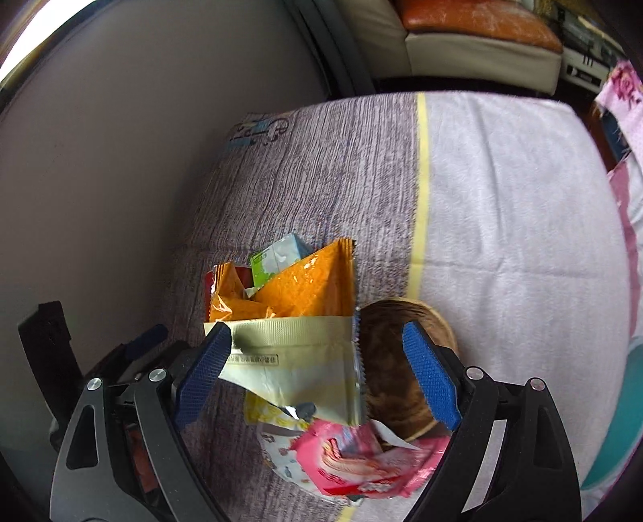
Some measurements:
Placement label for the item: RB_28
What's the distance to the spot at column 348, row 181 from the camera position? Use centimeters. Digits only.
24.5
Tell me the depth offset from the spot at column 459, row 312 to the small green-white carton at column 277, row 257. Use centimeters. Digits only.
3.7
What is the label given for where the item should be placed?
The label given for the placement is RB_28.
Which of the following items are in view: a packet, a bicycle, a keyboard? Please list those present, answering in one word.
Packet
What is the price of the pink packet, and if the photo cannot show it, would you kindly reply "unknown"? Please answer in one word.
Unknown
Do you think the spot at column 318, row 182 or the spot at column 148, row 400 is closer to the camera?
spot at column 148, row 400
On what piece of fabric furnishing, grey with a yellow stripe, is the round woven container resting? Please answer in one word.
Cloth
